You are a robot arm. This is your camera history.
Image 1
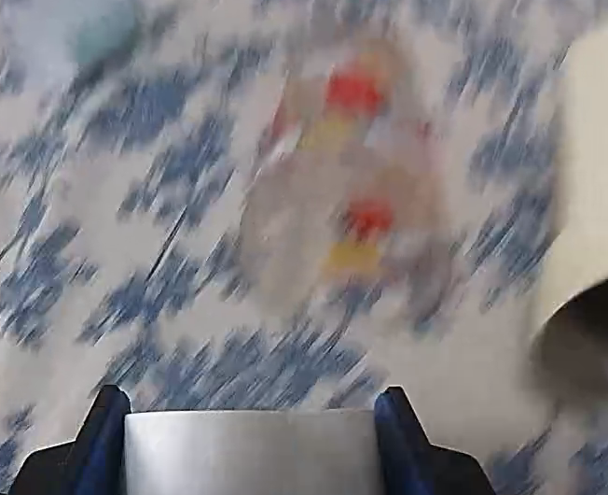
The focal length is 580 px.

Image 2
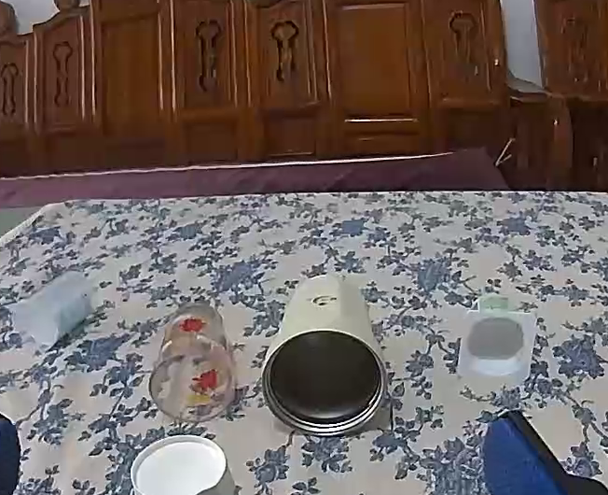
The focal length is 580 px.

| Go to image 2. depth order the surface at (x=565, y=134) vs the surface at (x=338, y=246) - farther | the surface at (x=565, y=134) |
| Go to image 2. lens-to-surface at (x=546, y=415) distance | 42 cm |
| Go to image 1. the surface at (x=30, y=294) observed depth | 22 cm |
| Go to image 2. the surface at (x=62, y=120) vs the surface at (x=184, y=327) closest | the surface at (x=184, y=327) |
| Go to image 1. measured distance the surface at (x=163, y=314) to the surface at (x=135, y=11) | 19 cm |
